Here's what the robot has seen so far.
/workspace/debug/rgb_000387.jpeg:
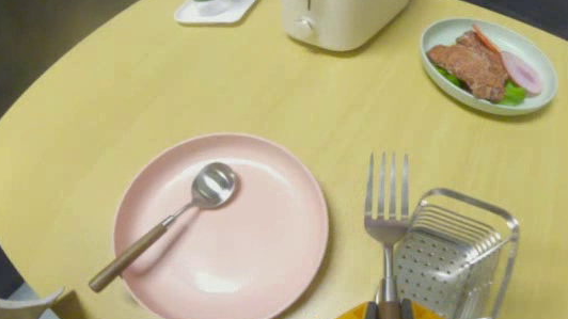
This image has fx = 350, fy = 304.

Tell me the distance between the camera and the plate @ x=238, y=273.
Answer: about 11.8 in
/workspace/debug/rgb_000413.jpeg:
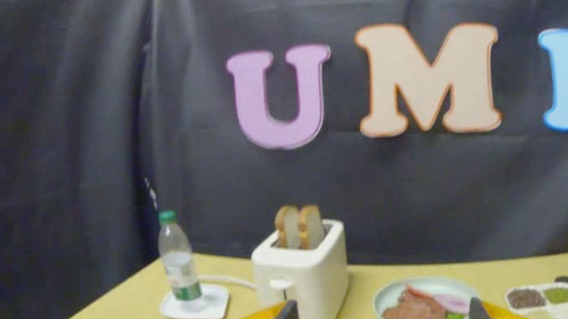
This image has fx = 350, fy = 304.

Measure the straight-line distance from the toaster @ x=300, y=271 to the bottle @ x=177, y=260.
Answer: about 9.9 in
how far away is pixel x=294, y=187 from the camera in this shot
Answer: about 35.8 in
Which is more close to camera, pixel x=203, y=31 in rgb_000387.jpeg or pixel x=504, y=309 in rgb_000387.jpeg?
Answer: pixel x=504, y=309 in rgb_000387.jpeg
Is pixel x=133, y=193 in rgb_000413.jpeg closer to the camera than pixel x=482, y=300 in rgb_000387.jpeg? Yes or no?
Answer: no
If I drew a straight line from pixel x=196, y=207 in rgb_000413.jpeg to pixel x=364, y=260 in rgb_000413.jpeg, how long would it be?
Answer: about 20.4 in
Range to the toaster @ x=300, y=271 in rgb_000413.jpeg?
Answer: about 20.1 in
